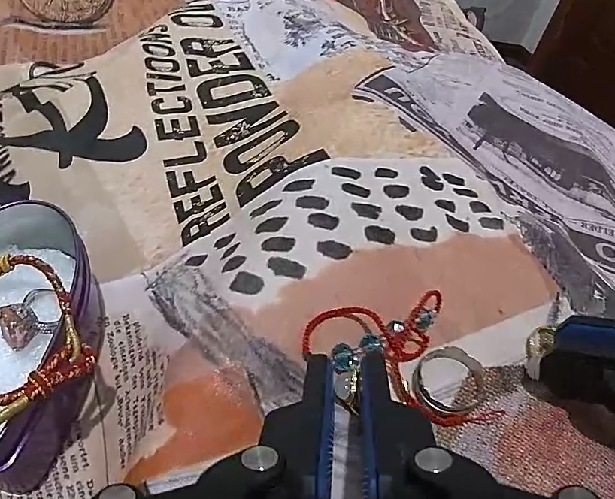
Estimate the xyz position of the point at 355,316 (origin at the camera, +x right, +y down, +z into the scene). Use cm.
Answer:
(1.4, 2.0, 13.8)

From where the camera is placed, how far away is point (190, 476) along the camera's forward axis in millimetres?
101

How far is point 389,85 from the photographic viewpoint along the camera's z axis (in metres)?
0.238

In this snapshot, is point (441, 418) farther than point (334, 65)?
No

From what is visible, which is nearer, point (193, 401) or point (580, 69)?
point (193, 401)

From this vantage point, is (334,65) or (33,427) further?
(334,65)

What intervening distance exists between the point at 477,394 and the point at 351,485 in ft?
0.160

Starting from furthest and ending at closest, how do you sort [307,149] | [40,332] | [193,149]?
[193,149] > [307,149] > [40,332]

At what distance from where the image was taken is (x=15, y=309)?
129mm

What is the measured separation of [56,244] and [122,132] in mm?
93

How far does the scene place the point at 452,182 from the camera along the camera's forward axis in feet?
0.652

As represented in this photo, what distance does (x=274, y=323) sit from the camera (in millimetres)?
132

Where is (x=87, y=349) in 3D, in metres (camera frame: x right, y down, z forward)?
(-0.066, 0.029, 0.125)

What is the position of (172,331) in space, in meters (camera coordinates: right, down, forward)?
(-0.045, 0.027, 0.146)

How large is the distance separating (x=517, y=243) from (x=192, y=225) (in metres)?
0.137

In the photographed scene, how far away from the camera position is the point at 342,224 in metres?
0.162

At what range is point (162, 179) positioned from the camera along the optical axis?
0.214 m

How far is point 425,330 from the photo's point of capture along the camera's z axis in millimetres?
140

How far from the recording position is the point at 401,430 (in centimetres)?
8.8

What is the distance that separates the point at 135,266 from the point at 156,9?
42.3 centimetres

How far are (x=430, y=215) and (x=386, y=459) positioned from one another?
0.116 meters

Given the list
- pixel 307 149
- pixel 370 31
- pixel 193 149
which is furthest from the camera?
pixel 370 31

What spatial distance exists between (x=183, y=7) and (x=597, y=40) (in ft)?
6.500
